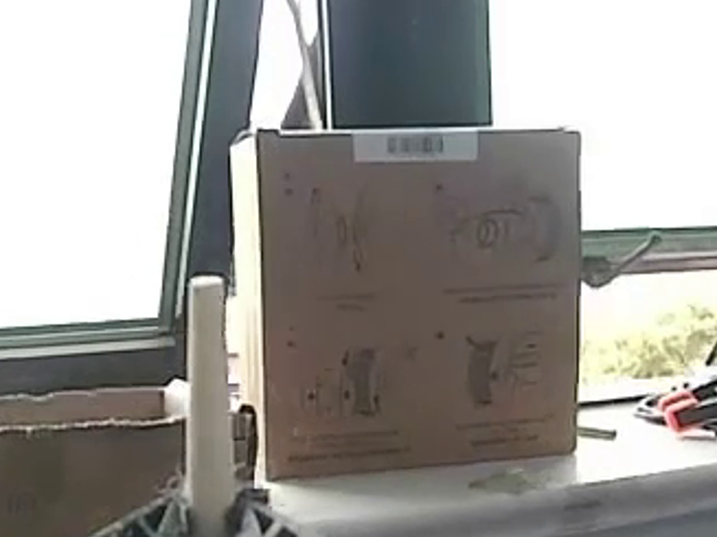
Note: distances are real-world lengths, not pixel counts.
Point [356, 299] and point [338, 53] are 20cm apart.
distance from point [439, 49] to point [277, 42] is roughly 15cm
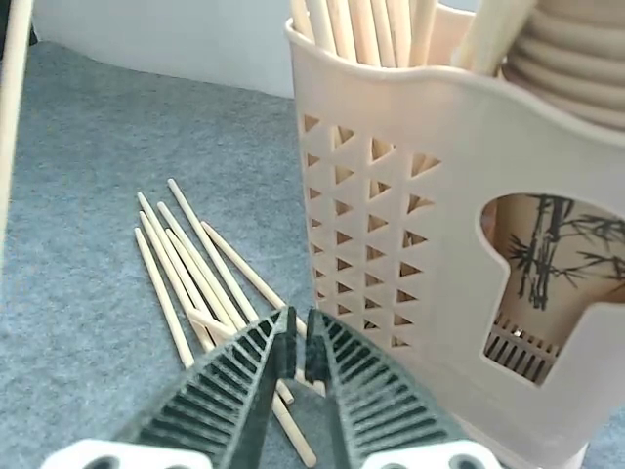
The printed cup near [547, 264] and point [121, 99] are 50cm apart.
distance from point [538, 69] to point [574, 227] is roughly 4cm
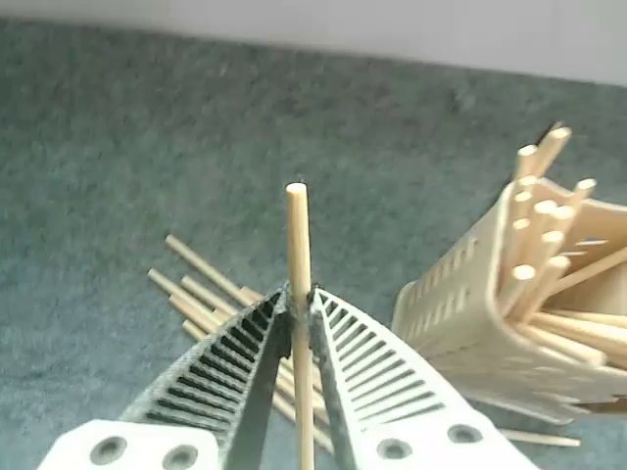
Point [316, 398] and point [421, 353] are 8cm apart.
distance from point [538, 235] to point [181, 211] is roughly 26cm
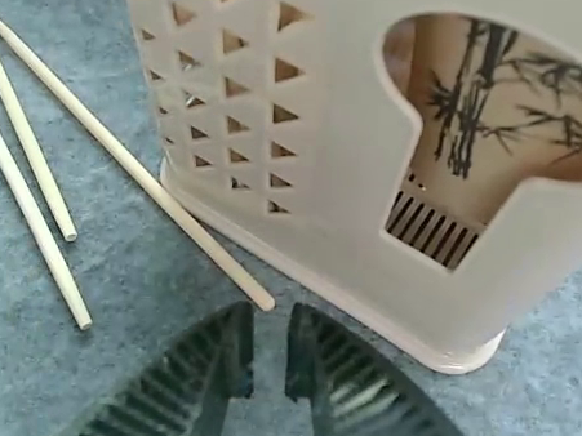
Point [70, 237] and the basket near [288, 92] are 11cm apart.
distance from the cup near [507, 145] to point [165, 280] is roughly 13cm
